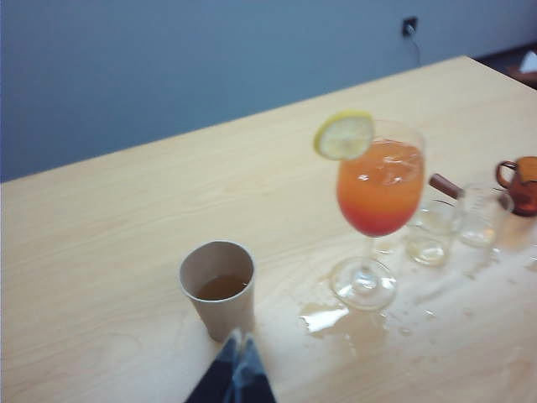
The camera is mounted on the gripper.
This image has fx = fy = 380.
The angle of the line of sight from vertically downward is 48 degrees.
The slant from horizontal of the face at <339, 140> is 88 degrees.
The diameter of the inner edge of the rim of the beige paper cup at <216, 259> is 0.07 m.
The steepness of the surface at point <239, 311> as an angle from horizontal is 83 degrees.
